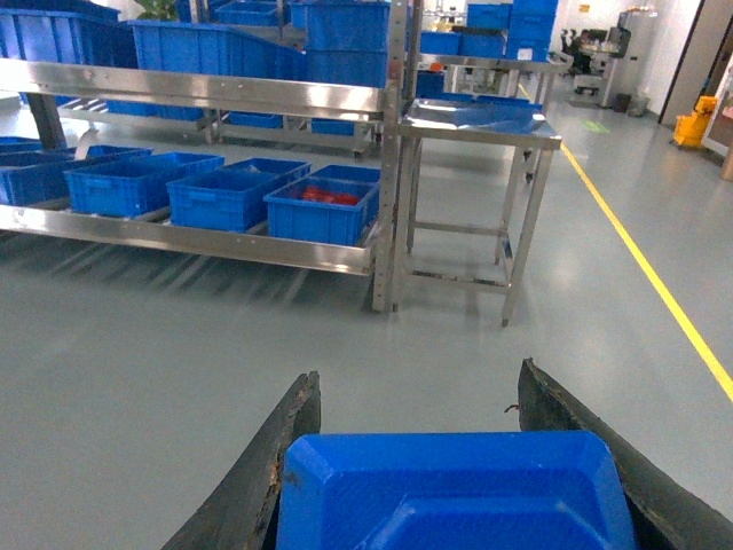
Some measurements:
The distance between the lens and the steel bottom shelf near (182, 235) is 176cm.
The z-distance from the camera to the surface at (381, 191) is 169cm.
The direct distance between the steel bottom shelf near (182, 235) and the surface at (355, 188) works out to 74cm.
